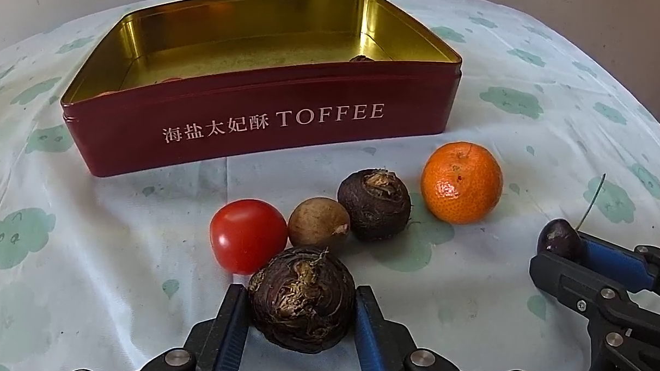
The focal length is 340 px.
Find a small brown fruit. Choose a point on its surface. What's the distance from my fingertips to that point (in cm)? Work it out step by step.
Where the fingertips would meet: pixel (298, 294), depth ≈ 13.1 cm
Small brown fruit: pixel (377, 201), depth ≈ 14.0 cm
Forward = object depth - fingertip depth = 14.0 - 13.1 = 0.9 cm
Right of the fingertips ≈ 3.3 cm
Down from the fingertips ≈ -3.7 cm
Straight-line distance = sqrt(forward^2 + right^2 + down^2) = sqrt(0.9^2 + 3.3^2 + (-3.7)^2) = 5.0 cm
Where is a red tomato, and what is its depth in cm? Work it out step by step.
Location: (246, 233)
Edges: (216, 258), (275, 208)
Apparent span = sqrt((275 - 216)^2 + (258 - 208)^2) = 77 px
Physical span ≈ 3.0 cm
Distance from the camera = focal length * physical span / apparent span = 340 * 3.0 / 77 = 13.2 cm
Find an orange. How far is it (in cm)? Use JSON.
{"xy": [461, 179], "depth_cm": 13.5}
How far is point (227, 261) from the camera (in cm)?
12.3
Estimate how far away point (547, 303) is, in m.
0.12
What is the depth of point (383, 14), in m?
0.26
